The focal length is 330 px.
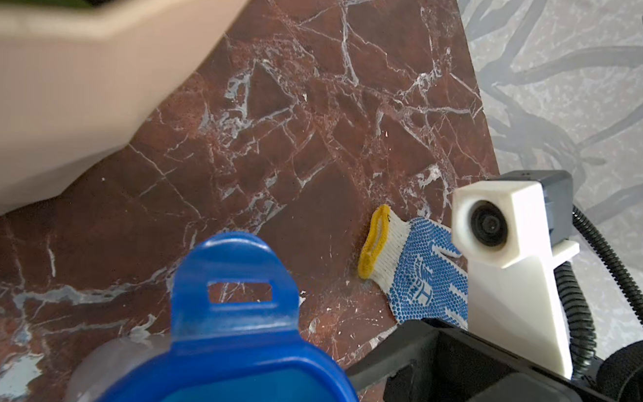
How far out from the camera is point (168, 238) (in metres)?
0.216

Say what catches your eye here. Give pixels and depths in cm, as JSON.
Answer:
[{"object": "blue-dotted glove", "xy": [425, 279], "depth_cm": 34.2}]

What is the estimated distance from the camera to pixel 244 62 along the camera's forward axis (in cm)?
27.7

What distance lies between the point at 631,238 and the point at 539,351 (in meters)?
0.482

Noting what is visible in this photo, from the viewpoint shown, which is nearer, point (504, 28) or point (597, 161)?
point (597, 161)

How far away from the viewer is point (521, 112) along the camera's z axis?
1.783 feet

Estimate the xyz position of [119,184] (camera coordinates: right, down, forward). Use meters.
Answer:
(-0.118, -0.008, 0.208)

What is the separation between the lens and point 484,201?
136mm

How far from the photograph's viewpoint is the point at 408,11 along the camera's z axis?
0.437 m

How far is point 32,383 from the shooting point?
166 mm

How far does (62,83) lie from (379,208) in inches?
11.28

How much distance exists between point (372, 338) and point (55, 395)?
0.219 m

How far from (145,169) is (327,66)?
0.626ft

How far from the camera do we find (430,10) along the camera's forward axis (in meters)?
0.470

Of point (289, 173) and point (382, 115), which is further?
point (382, 115)

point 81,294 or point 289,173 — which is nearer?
point 81,294

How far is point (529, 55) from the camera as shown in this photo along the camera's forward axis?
1.720ft

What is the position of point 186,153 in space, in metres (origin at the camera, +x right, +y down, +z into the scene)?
(-0.089, -0.028, 0.235)
